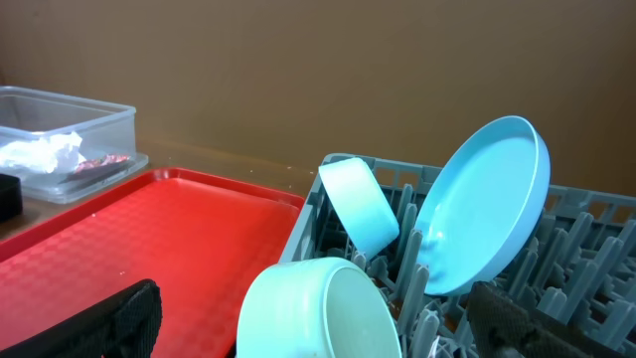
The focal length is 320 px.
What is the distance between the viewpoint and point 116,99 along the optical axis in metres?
0.736

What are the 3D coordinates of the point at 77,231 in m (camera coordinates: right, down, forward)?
(-0.303, 0.067, 0.407)

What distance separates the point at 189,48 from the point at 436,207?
0.553 metres

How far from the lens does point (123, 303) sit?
0.076 metres

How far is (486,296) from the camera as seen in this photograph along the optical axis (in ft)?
0.283

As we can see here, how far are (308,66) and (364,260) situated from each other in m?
0.399

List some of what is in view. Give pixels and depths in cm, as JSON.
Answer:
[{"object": "mint bowl", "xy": [328, 297], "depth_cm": 17.4}]

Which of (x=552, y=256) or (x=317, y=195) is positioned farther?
(x=552, y=256)

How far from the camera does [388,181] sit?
468mm

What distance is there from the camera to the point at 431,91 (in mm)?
547

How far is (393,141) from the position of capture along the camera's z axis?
1.965ft

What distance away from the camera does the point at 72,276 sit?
338 millimetres

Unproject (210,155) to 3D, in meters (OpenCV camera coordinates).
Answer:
(-0.220, -0.048, 0.677)

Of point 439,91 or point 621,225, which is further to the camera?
point 439,91

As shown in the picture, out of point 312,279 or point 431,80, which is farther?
point 431,80

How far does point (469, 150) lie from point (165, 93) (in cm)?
61.7

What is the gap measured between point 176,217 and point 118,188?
0.377 feet

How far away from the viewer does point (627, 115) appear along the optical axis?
48.1 centimetres
